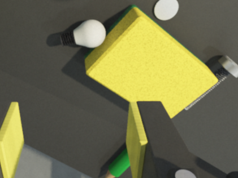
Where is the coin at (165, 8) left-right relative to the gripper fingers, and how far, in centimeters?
7.3 cm right

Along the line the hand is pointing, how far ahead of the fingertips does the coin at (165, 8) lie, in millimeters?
~149 mm

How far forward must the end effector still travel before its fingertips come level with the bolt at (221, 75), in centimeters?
~14.5 cm

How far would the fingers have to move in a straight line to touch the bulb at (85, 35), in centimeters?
~12.7 cm

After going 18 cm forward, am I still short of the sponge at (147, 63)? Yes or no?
No

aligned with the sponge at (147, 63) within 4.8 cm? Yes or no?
No

